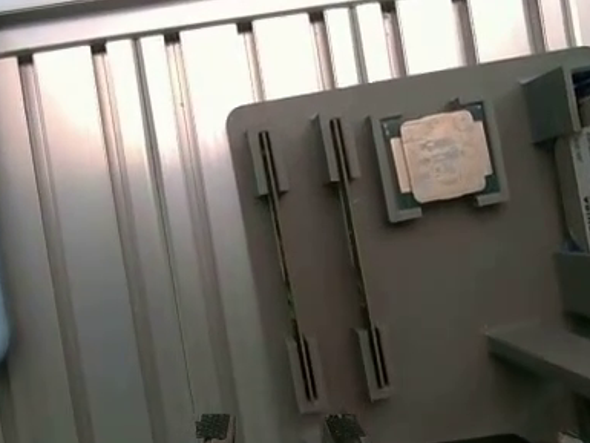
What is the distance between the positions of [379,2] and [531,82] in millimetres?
91

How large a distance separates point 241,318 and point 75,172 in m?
0.118

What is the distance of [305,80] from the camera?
0.328m

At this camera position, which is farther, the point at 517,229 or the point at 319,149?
the point at 517,229

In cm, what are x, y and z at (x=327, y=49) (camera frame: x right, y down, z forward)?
(1.7, -9.4, 33.3)

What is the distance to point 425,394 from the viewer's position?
32.4 cm

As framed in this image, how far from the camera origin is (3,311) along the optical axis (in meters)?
0.279

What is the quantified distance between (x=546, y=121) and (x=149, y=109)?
0.677 ft

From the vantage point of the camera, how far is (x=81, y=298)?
31.3cm

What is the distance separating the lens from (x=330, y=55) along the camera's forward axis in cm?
33.2

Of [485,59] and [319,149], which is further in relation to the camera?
[485,59]

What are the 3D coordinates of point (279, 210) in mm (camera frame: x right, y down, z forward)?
(-8, -6, 319)

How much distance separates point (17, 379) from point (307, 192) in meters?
0.183

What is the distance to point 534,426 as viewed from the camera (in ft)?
1.089

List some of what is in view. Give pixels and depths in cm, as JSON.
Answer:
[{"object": "grey holder", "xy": [466, 295], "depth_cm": 32.9}]

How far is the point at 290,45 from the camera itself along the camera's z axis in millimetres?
328

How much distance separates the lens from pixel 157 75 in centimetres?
32.0

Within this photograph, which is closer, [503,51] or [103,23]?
[103,23]
